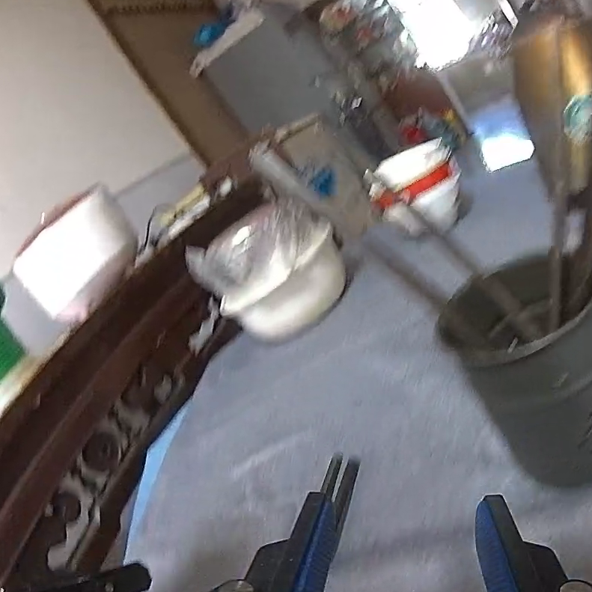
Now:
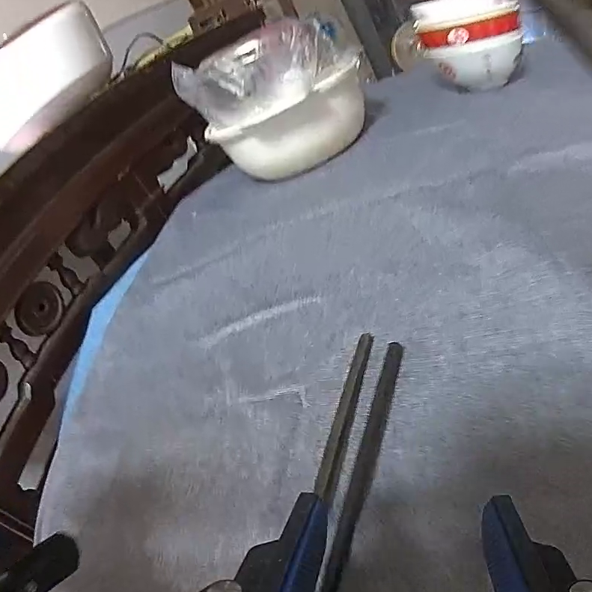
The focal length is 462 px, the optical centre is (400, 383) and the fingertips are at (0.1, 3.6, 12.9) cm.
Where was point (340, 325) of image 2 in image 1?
[322, 450]
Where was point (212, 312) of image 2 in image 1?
[238, 449]
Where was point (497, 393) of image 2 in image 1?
[415, 481]
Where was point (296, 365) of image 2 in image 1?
[294, 482]
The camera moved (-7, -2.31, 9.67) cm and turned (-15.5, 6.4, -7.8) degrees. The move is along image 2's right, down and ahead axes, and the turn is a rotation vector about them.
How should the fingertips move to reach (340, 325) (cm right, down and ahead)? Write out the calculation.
Match in image 1: (322, 450)
Lens distortion: small
Without the rotation = (322, 450) rotated by (15.5, -6.4, 7.8) degrees = (267, 309)
Parallax in x = 267 - 340 = -73 px
Pixels from centre = 267 - 400 = -133 px
Depth = (focal length * move right - pixels from centre * move ahead) / parallax = (462 * (-7) - (-133) * 9.67) / (-73) = (-3234 - (-1286.11)) / (-73) = -1947.89 / (-73) = 26.7 cm
Right of the camera = (x - centre x) * depth / focal length = (340 - 400) * 26.7 / 462 = -3.5 cm
Down from the camera = (y - centre y) * depth / focal length = (325 - 383) * 26.7 / 462 = -3.4 cm
Offset = (right, down, depth) - fingertips = (-3.5, -3.4, 26.7) - (0.1, 3.6, 12.9) = (-3.6, -7.0, 13.8) cm
Between the fingers? no
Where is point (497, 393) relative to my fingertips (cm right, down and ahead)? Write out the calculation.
Match in image 1: (415, 481)
Lens distortion: small
Without the rotation = (415, 481) rotated by (15.5, -6.4, 7.8) degrees = (359, 353)
Parallax in x = 359 - 497 = -138 px
Pixels from centre = 359 - 400 = -41 px
Depth = (focal length * move right - pixels from centre * move ahead) / parallax = (462 * (-7) - (-41) * 9.67) / (-138) = (-3234 - (-396.47)) / (-138) = -2837.53 / (-138) = 20.6 cm
Right of the camera = (x - centre x) * depth / focal length = (497 - 400) * 20.6 / 462 = 4.3 cm
Down from the camera = (y - centre y) * depth / focal length = (393 - 383) * 20.6 / 462 = 0.4 cm
Offset = (right, down, depth) - fingertips = (4.3, 0.4, 20.6) - (0.1, 3.6, 12.9) = (4.2, -3.2, 7.7) cm
Between the fingers? no
